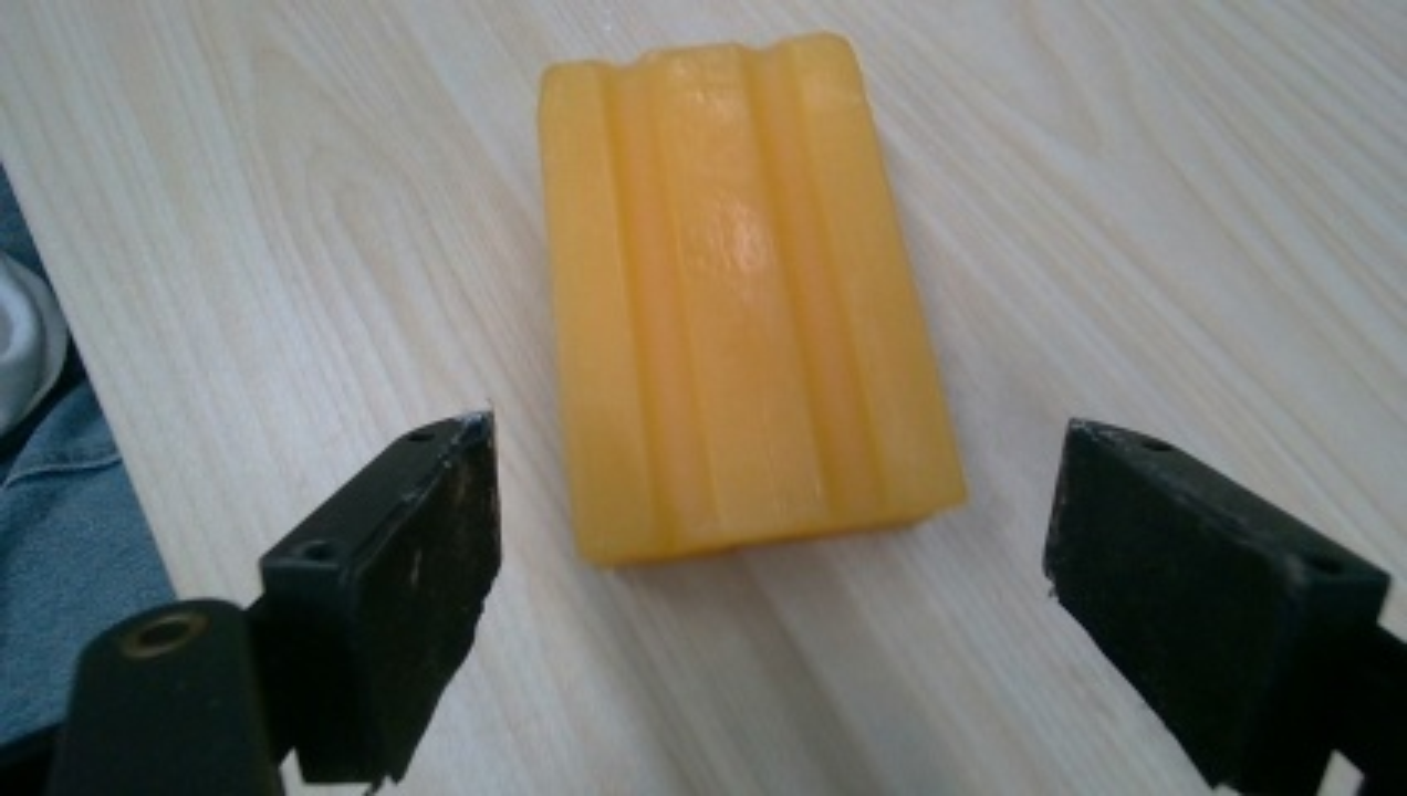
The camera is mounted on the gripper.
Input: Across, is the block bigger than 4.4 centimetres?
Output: Yes.
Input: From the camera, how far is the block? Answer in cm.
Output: 14.2 centimetres.
